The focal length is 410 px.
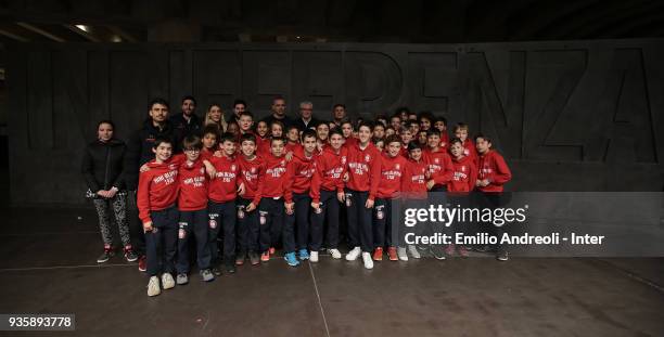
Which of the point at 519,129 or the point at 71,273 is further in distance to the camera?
the point at 519,129

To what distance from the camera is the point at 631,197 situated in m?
6.84

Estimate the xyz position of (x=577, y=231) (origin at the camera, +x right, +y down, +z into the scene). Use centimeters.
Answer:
(380, 97, 633)

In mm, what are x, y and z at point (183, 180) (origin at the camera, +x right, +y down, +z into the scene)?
(-1452, 117, 4008)

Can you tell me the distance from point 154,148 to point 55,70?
5186mm

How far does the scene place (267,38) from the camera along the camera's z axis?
16297 millimetres

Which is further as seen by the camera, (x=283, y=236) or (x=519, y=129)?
(x=519, y=129)

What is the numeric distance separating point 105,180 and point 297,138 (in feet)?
7.28

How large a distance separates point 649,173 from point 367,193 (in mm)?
5206

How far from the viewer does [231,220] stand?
173 inches

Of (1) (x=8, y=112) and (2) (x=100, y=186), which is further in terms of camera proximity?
(1) (x=8, y=112)

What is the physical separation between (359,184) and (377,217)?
45 cm

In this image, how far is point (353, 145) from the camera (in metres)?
4.77

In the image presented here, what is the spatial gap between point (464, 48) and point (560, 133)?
2.22 metres

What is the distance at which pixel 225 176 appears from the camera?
4.26m

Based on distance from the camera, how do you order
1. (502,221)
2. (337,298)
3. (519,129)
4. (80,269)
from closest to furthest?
(337,298) → (80,269) → (502,221) → (519,129)

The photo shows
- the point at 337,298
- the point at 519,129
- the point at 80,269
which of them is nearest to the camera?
the point at 337,298

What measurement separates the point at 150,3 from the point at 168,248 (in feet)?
23.4

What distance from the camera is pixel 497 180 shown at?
16.1 ft

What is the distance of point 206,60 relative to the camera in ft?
24.6

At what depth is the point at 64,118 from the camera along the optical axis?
7.68 metres

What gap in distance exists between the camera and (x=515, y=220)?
19.4 feet

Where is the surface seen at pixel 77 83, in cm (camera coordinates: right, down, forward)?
(-473, -157, 760)
